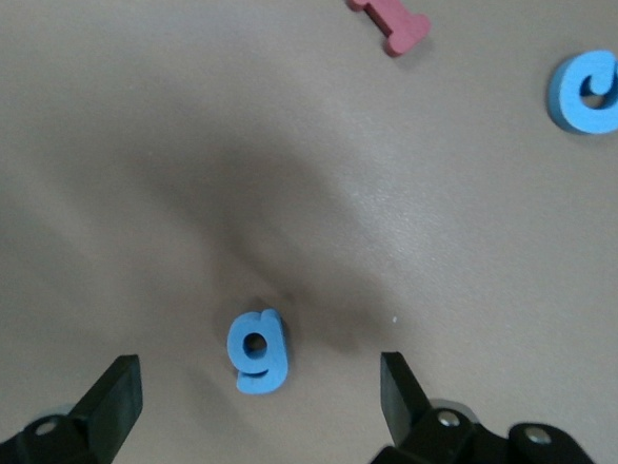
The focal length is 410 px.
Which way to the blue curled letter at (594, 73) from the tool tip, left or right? right
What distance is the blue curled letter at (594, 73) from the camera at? approx. 15.4 cm
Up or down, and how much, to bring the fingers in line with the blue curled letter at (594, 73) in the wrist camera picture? up by 11.3 cm
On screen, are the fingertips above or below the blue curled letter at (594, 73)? below
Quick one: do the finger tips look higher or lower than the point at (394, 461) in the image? higher
